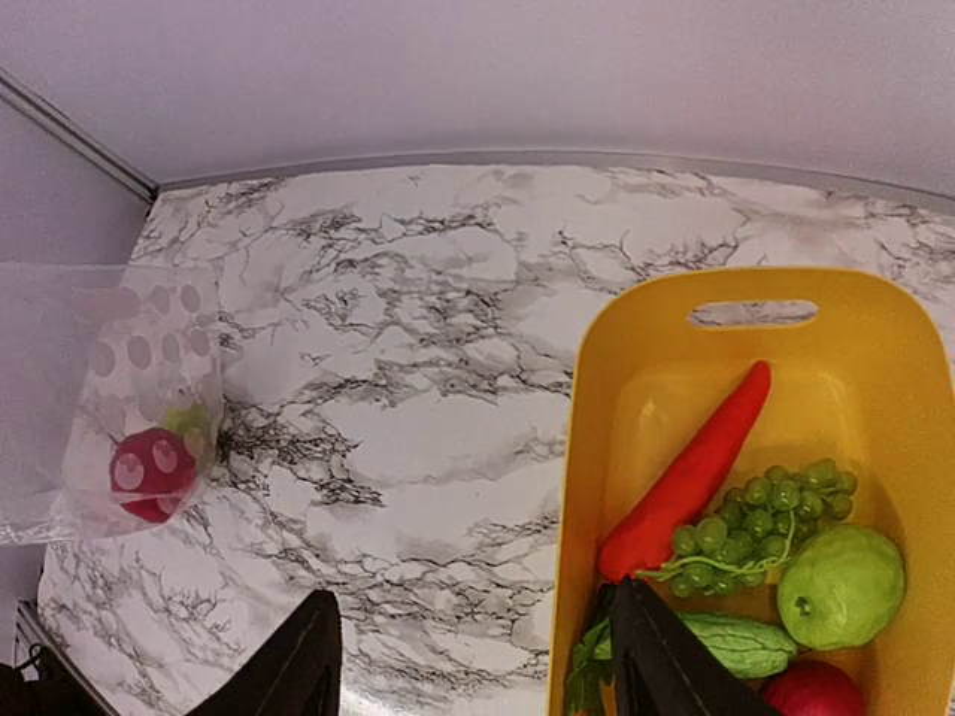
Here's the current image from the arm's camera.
To measure how far the red fruit at (813, 686) is from the gripper, holding the tape's zero end at the gripper, which way would the tape run as seen from the camera, left or right?
Options: left | right

right

From the point of view of a person staring straight into this camera, is the yellow basket at (860, 396) toward their right or left?
Options: left | right

left

In the camera view, is neither 'the gripper is left of the red fruit at (813, 686)' nor 'the red fruit at (813, 686) is right of the gripper' false?
Options: no | yes

yes

